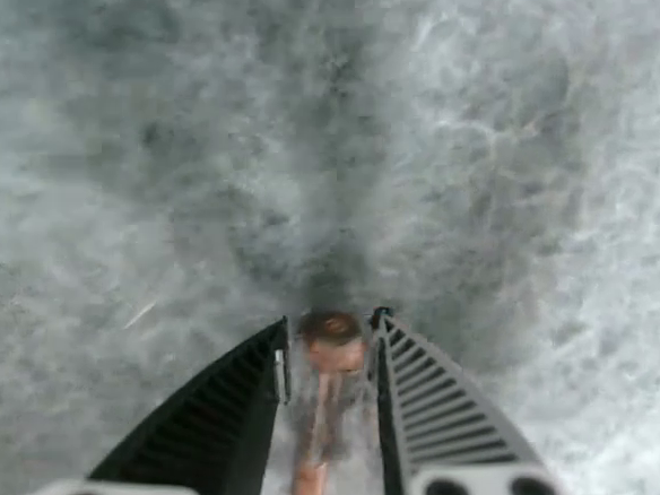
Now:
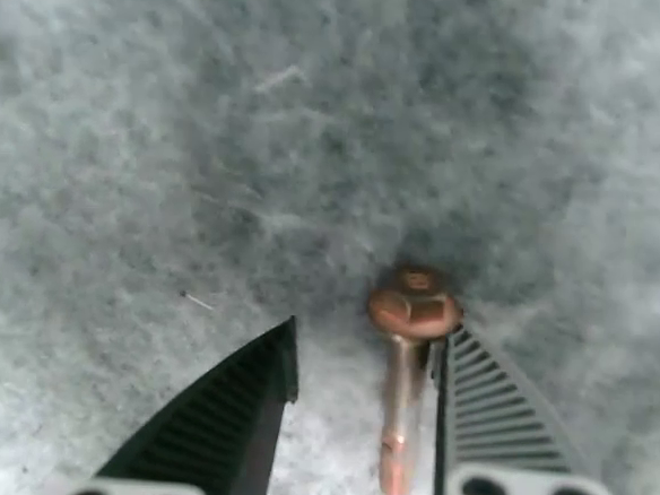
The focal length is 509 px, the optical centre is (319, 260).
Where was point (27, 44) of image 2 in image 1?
out of view
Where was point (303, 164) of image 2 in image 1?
[179, 356]
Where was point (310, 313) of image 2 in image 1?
hidden
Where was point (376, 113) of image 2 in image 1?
[226, 309]
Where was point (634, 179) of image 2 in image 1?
[427, 303]
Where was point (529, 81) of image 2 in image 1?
[332, 263]
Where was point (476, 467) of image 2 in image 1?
on the gripper
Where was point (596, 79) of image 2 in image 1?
[378, 250]
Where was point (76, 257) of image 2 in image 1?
[6, 471]
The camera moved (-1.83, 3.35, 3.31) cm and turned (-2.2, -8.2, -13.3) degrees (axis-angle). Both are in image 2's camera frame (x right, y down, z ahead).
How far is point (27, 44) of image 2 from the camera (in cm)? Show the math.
Same point in image 1: out of view, so can't triangulate
Estimated depth: about 9.7 cm
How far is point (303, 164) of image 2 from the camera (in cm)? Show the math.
Same point in image 1: (179, 356)
Lens distortion: small
Corrected for the turn = (179, 356) rotated by (2.2, 8.2, 13.3) degrees = (240, 308)
Parallax in y = 308 - 164 = 144 px
Pixels from centre = 308 - 260 = 48 px
Depth = (focal length * move down - pixels from centre * move ahead) / parallax = (509 * 3.35 - 48 * 3.31) / 144 = (1705.15 - 158.88) / 144 = 1546.27 / 144 = 10.7 cm
